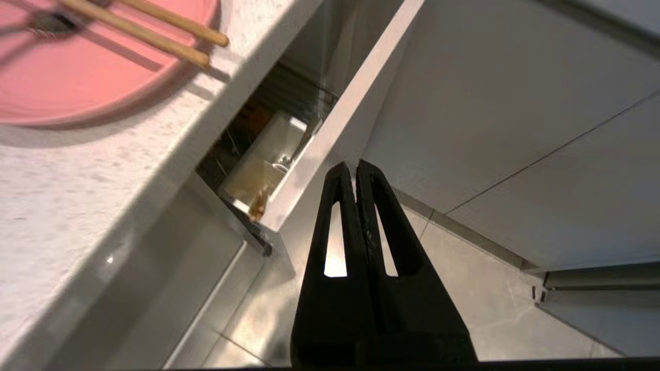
Question: Has the pale-pink plate at <77, 77> got more than 40 centimeters of space between it and the camera?
Answer: no

Question: Pick the farther one: pixel <282, 225> or pixel <317, 27>.
Answer: pixel <317, 27>

Question: I need to know if the white cup at <263, 165> is closer than 87 centimeters to the camera.
Answer: yes

Question: Camera-to-pixel <477, 301> range? (in centimetres)
Answer: 102.9 centimeters

Question: distance camera pixel <348, 15>
(in centimetres)
Answer: 52.3 centimeters

Question: Work out which of pixel <198, 113> and pixel <591, 347> is closer to the camera.
Answer: pixel <198, 113>

Question: Estimate the distance between the camera and pixel <56, 34>. (in centimetres)
Answer: 25.9 centimeters

